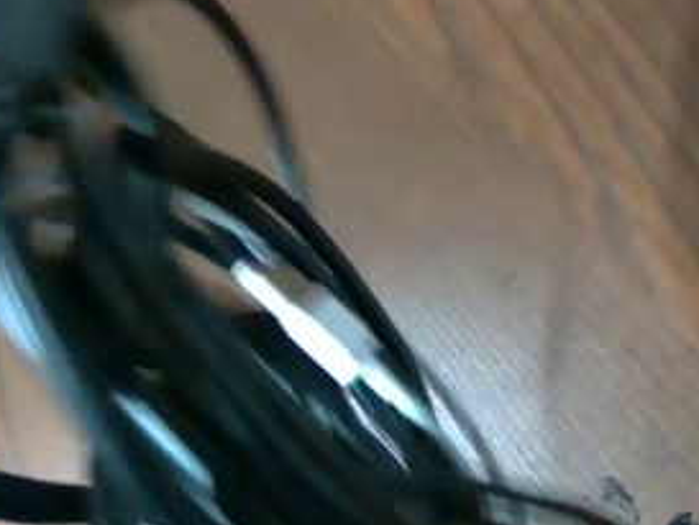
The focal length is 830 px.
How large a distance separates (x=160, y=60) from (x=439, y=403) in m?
0.198

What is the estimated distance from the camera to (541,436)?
278mm

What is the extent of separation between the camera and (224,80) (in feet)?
1.184

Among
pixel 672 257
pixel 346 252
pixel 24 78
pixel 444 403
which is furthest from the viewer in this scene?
pixel 346 252

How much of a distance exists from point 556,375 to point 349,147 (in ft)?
0.394

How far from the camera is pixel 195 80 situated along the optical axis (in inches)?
14.47

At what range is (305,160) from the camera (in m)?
0.337

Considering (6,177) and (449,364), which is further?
(449,364)

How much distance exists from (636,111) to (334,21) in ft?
0.420

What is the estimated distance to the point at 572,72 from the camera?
0.295 metres

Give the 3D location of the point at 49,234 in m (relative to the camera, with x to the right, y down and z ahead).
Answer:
(-0.028, -0.003, 0.080)

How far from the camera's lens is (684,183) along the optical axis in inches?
10.69

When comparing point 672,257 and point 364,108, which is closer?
point 672,257

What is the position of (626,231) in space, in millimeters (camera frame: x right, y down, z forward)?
(94, -10, 277)

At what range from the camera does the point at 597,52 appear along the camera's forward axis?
0.292 meters

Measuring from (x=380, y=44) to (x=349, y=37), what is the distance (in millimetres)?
15

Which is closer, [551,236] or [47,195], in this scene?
[47,195]

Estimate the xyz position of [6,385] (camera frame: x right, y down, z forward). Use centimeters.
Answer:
(-15.6, 5.7, 38.8)

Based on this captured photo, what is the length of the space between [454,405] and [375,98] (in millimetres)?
123

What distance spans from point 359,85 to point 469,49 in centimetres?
4.6

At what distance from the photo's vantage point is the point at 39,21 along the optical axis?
0.258 feet

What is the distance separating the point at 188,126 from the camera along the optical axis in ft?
1.199

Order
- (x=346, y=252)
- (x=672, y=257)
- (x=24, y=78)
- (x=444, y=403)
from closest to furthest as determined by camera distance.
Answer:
(x=24, y=78) → (x=672, y=257) → (x=444, y=403) → (x=346, y=252)
